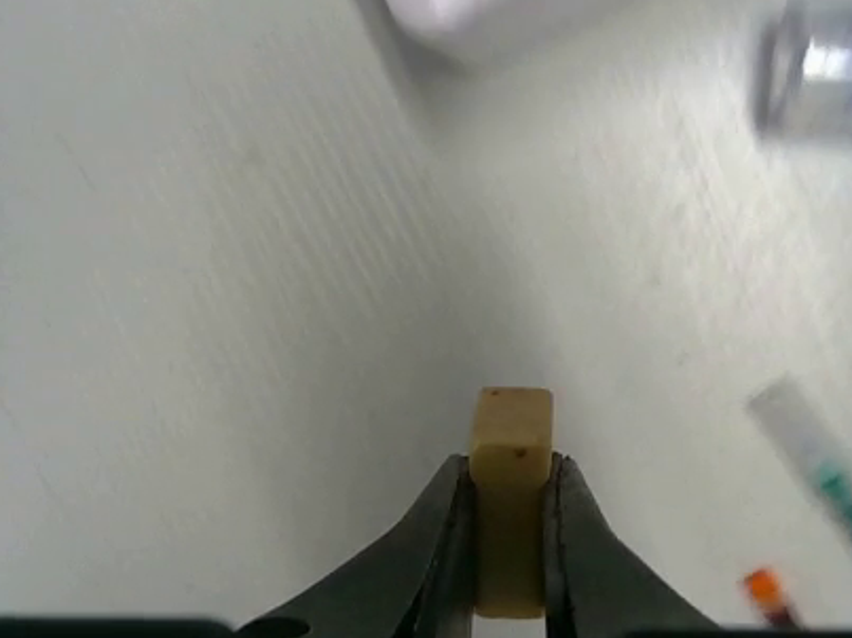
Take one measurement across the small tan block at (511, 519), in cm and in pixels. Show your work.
Actual size ≈ 3.7 cm
Opposite edges: (511, 387), (511, 617)
Size in the image = 617 - 387 = 230 px
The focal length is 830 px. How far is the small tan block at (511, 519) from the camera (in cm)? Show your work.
Distance from the camera = focal length * actual size / size in the image = 830 * 3.7 / 230 = 13.4 cm
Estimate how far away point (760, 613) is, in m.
0.26
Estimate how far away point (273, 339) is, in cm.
25.2
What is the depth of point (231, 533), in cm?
26.5
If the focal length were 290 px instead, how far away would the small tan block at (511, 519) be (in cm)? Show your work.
Distance from the camera = focal length * actual size / size in the image = 290 * 3.7 / 230 = 4.7 cm
